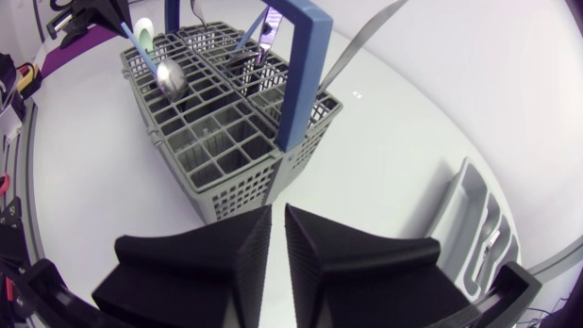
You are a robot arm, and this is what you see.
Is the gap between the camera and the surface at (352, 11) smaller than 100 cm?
yes
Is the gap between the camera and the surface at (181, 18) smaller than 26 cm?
no
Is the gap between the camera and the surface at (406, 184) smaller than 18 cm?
no
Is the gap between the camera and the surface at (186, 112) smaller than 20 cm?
yes
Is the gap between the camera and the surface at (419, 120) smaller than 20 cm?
no
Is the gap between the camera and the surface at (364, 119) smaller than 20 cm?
no
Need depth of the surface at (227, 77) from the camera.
~17.1 cm
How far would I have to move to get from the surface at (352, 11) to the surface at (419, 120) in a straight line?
~40.7 cm
